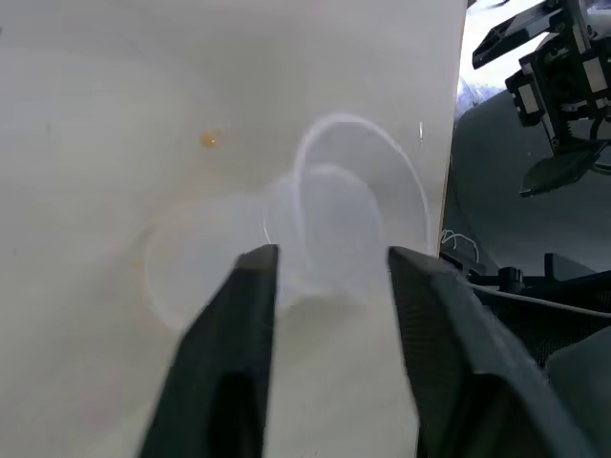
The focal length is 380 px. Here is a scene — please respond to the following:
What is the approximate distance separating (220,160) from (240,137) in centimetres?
2.3

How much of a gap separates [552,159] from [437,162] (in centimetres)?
11.0

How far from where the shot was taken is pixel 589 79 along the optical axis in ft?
0.735

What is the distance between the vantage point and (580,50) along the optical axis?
0.726 ft

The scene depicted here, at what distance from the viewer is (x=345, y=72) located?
1.047ft

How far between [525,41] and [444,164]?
141 mm

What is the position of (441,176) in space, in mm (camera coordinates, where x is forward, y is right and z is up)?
(354, 127, 51)

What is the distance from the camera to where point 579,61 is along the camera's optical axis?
22.4cm

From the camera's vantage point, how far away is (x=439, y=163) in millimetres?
357

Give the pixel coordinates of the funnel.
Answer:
[354, 196]

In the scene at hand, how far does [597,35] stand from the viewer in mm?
216

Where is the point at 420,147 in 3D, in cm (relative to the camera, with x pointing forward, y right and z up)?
(34.8, 10.6, 7.6)

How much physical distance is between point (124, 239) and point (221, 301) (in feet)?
0.522

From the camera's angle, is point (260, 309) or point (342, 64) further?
point (342, 64)

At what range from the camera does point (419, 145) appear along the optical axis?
348mm

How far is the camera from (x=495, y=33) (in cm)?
23.5

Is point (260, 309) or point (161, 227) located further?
point (161, 227)

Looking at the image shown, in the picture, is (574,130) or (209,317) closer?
(209,317)
